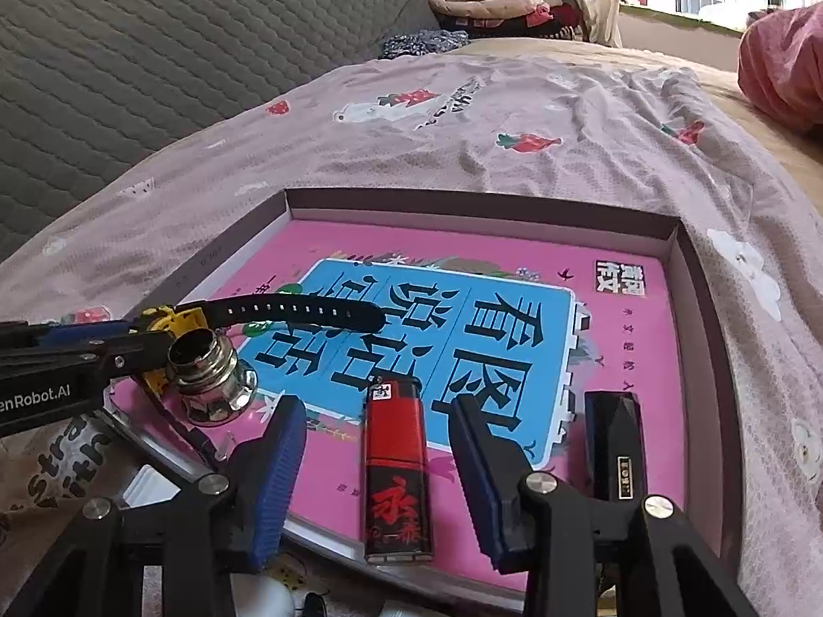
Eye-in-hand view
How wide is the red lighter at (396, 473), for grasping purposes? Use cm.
Approx. 2 centimetres.
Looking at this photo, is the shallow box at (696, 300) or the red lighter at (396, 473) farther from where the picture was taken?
The shallow box.
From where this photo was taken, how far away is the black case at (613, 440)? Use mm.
Approx. 116 millimetres.
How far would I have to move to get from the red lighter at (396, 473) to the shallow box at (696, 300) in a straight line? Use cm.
Approx. 17 centimetres.
